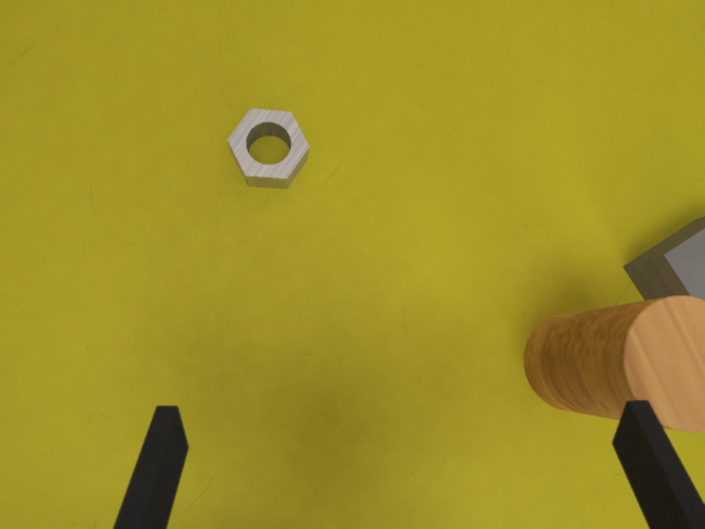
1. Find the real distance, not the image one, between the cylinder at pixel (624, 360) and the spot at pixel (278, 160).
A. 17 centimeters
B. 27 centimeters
A.
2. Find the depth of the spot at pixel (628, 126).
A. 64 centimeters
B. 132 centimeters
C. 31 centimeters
C.
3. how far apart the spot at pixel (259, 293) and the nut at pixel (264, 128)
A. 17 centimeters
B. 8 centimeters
B.
